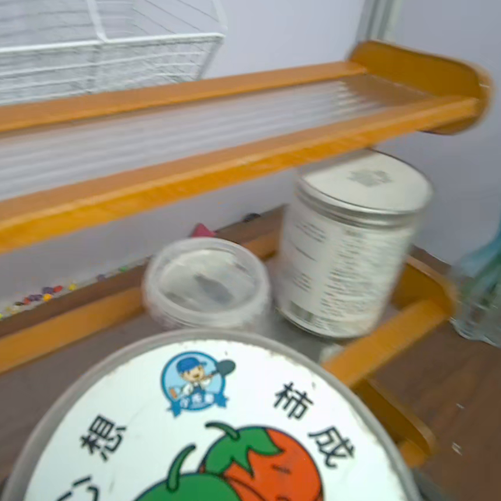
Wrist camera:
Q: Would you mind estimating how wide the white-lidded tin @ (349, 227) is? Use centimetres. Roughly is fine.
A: 8 cm
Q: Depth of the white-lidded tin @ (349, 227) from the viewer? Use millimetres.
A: 229 mm
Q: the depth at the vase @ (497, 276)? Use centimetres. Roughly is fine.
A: 46 cm
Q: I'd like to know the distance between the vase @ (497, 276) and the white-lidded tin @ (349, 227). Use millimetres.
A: 353 mm
